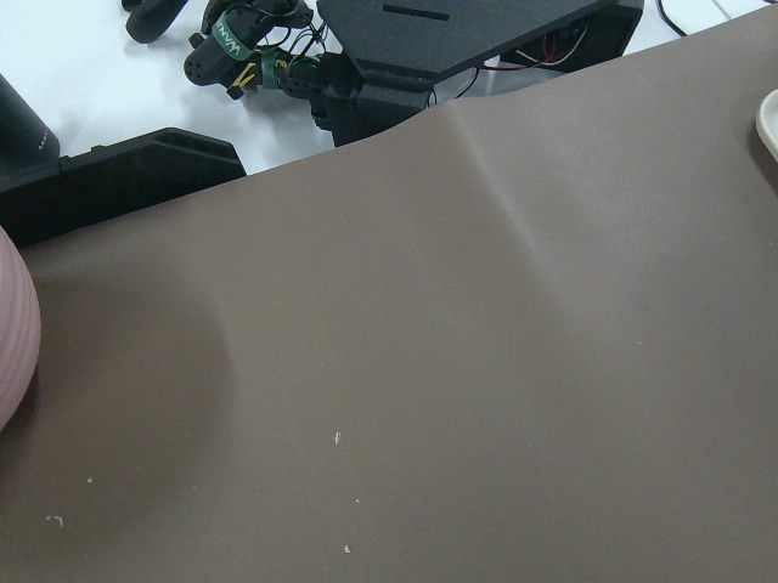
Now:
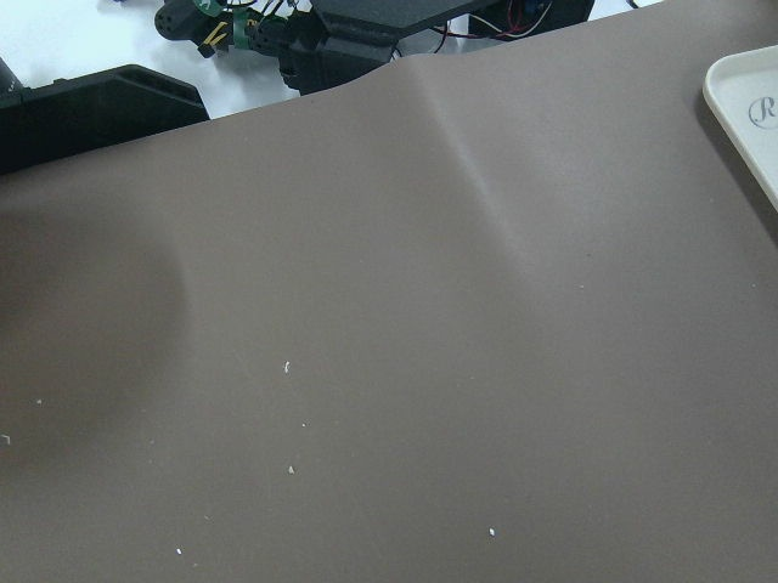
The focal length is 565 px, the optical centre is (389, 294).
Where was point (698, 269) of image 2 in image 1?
[762, 320]
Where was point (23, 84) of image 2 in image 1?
[55, 135]
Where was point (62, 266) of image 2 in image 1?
[106, 336]
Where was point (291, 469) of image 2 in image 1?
[346, 548]
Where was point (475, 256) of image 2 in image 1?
[526, 313]
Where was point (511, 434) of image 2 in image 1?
[573, 506]
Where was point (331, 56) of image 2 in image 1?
[366, 104]
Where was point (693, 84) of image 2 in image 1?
[745, 116]
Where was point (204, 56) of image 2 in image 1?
[233, 98]
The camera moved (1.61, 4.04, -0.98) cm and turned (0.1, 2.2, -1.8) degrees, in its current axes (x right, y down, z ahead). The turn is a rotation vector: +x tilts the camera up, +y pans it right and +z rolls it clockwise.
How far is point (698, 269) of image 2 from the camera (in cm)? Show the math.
In image 1: (762, 320)
Lens distortion: small
Without the rotation = (762, 320) rotated by (-0.1, -2.2, 1.8) degrees = (731, 331)
Disparity in y = 331 − 269 = 62 px
Pixels from centre = 331 − 294 = 37 px
Depth = (focal length × move down − pixels from centre × move ahead) / disparity = (565 × 4.04 − 37 × (-0.98)) / 62 = (2282.6 − (-36.26)) / 62 = 2318.86 / 62 = 37.4 cm
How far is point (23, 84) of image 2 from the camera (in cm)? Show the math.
In image 1: (55, 135)
Lens distortion: small
Without the rotation = (55, 135) rotated by (-0.1, -2.2, 1.8) degrees = (31, 121)
Disparity in y = 121 − 84 = 37 px
Pixels from centre = 121 − 294 = -173 px
Depth = (focal length × move down − pixels from centre × move ahead) / disparity = (565 × 4.04 − (-173) × (-0.98)) / 37 = (2282.6 − 169.54) / 37 = 2113.06 / 37 = 57.1 cm
